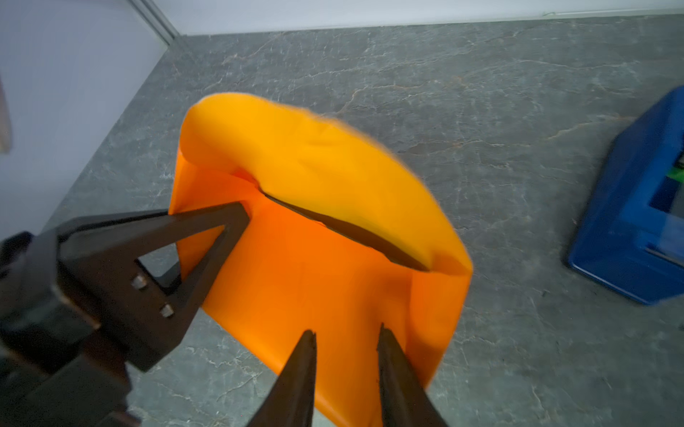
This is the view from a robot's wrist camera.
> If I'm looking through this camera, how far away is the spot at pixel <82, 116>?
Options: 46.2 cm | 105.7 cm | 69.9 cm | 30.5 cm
46.2 cm
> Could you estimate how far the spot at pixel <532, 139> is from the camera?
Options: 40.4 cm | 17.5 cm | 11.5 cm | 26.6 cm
26.6 cm
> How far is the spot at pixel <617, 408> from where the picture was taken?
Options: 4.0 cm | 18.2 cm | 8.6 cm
18.2 cm
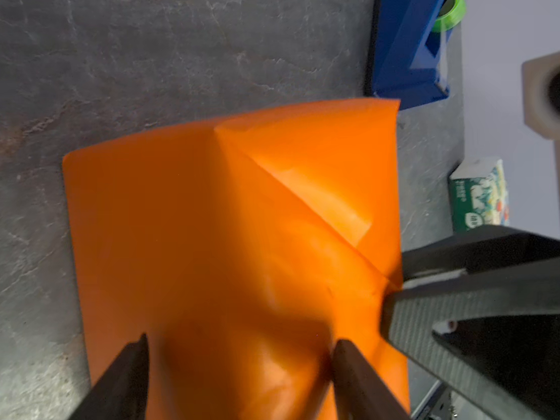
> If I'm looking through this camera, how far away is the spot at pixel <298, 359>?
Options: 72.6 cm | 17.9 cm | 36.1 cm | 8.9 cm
8.9 cm
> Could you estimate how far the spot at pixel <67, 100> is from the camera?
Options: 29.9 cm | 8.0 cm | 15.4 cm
15.4 cm
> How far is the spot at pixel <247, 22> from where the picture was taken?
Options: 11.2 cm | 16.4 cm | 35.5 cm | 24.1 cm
24.1 cm
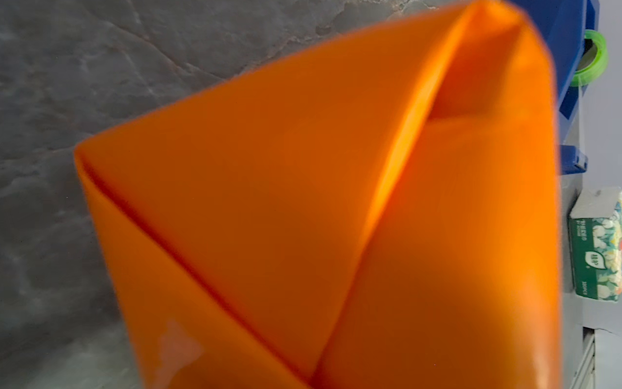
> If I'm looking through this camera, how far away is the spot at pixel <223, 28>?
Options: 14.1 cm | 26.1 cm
14.1 cm
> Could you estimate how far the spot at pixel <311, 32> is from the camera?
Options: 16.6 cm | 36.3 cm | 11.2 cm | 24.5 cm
16.6 cm
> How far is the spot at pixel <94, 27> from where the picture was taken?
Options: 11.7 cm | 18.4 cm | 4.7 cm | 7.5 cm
11.7 cm
